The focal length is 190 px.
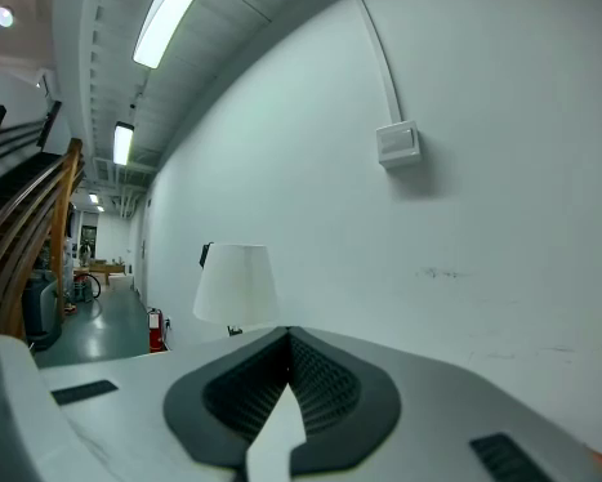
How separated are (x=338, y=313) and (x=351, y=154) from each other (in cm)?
39.9

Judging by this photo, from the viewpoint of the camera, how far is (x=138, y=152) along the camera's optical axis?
7.749 ft

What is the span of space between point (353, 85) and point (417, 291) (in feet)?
1.819

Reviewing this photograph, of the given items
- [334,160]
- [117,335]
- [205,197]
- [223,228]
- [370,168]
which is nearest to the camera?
[370,168]

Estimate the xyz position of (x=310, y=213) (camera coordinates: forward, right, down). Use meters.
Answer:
(0.537, 0.026, -0.077)

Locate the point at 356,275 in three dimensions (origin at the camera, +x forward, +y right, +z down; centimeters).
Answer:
(44.1, 12.8, 7.9)

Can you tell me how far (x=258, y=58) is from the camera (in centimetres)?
81.4

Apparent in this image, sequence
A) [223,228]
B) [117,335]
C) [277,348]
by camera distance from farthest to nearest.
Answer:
[117,335] → [223,228] → [277,348]

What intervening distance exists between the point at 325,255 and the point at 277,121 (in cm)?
53.4

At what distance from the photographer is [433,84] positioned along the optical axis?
31.9 cm

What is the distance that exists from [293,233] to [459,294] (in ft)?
1.417

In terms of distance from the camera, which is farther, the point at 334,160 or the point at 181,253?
the point at 181,253

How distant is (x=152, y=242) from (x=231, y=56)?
7.305 ft

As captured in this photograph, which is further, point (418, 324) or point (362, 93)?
point (362, 93)

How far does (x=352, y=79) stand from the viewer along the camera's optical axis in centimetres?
45.4

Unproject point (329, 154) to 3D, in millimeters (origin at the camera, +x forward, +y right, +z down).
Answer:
(503, 80, -238)

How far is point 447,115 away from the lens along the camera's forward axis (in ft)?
1.017

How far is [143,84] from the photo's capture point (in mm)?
1161

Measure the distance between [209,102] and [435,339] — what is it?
1.864 meters

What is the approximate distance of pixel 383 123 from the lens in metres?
0.404

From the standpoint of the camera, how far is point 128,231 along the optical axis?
12.491 ft

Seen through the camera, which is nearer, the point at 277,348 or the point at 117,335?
the point at 277,348

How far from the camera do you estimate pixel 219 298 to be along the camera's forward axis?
37.8 centimetres
